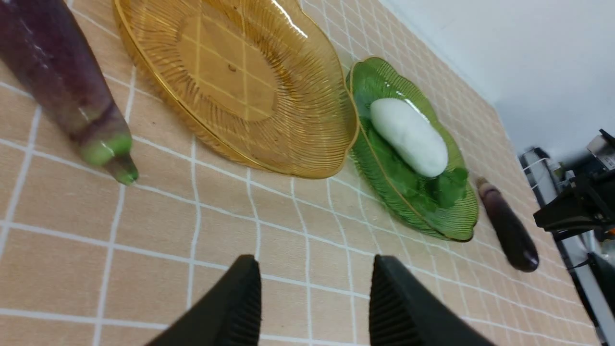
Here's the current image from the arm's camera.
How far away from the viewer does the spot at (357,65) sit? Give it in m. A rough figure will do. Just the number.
0.50

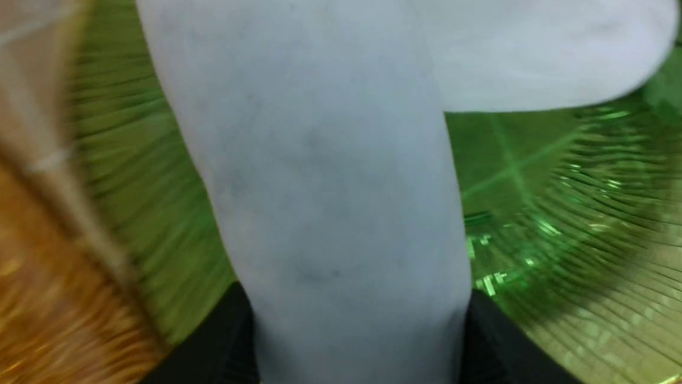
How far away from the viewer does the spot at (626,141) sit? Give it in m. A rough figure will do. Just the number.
0.24

